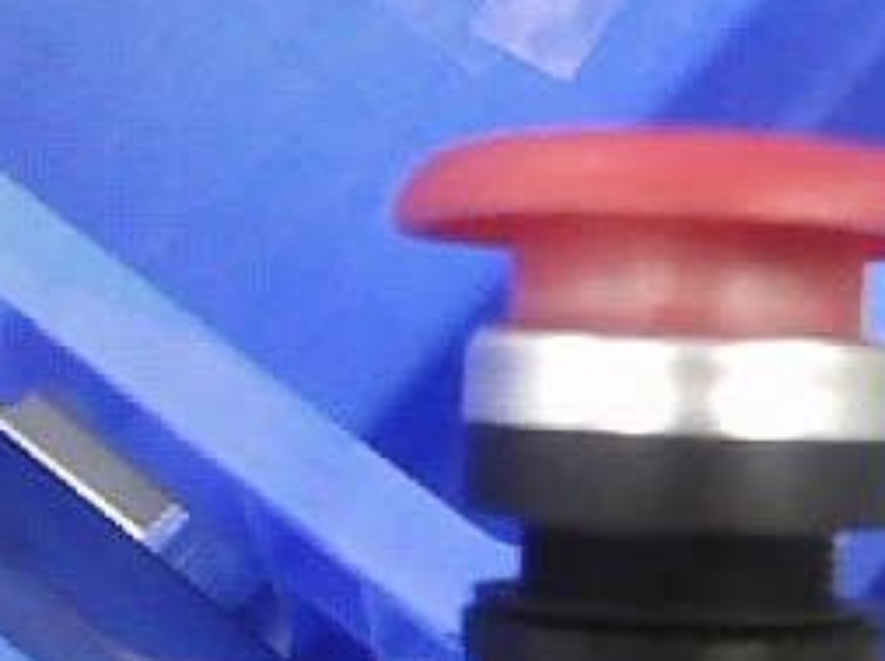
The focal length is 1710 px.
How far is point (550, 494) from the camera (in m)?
0.109
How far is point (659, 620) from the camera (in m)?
0.109
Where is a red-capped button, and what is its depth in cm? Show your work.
Position in the image: (641, 232)
Edges: (692, 131), (692, 337)
Apparent size = 337 - 131 = 206 px
Real size ≈ 1.3 cm
Distance from the camera = focal length · real size / apparent size = 1710 · 1.3 / 206 = 10.8 cm
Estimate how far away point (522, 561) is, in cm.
11.6
